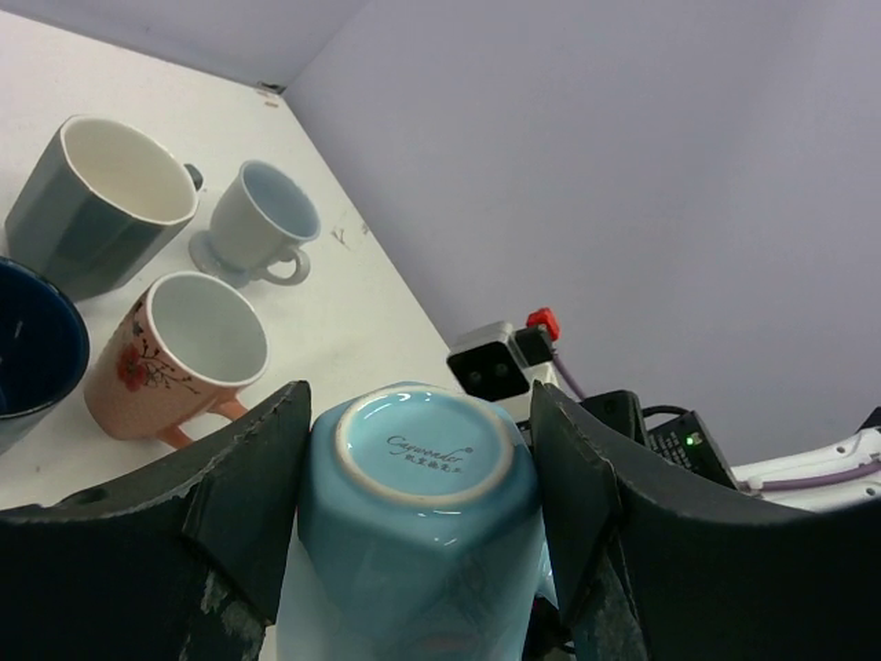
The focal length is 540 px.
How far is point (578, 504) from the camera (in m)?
0.09
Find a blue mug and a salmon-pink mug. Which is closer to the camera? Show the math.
Blue mug: at (417, 563), depth: about 10.7 cm
Salmon-pink mug: at (175, 364), depth: about 28.6 cm
Compare the depths: 10.7 < 28.6
Closer to the camera: blue mug
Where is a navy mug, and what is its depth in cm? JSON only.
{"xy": [44, 336], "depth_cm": 27.7}
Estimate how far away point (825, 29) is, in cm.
61.6
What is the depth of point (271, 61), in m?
0.78
